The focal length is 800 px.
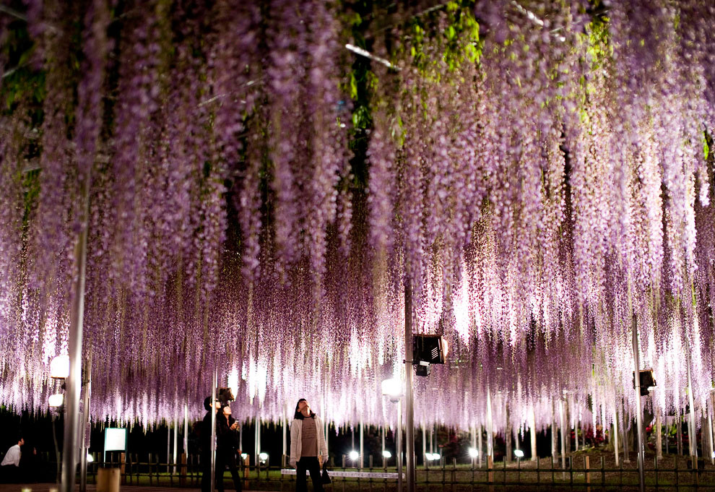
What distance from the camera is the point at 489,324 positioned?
10.3m

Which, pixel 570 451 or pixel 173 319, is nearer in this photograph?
pixel 173 319

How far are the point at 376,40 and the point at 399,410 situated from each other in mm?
5287

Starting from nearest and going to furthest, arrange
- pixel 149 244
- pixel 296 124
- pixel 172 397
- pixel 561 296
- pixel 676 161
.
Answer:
pixel 296 124 → pixel 676 161 → pixel 149 244 → pixel 561 296 → pixel 172 397

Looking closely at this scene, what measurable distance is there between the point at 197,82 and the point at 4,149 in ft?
7.72

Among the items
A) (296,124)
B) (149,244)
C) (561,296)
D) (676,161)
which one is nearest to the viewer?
(296,124)

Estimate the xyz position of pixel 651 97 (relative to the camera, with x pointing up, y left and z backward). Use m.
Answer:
(0.89, -1.76, -4.79)

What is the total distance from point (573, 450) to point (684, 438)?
164 inches

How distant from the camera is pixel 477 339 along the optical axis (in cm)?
1337

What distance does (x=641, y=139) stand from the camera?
17.9ft

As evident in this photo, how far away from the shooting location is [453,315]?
9.44 m

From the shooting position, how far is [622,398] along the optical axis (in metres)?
14.5

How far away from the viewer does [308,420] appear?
8.43 m

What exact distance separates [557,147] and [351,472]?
7.37m

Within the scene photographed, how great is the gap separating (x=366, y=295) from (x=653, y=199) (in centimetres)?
446

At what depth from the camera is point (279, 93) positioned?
410cm

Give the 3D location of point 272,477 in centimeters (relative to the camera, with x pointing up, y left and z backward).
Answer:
(-396, 145, -1370)

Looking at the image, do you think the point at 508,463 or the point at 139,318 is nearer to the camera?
the point at 139,318

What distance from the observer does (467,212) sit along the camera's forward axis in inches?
234

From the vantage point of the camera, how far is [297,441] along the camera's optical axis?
27.3 feet

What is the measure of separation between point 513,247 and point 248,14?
4.15m

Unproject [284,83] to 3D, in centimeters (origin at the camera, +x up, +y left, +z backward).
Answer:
(81, 37, -401)
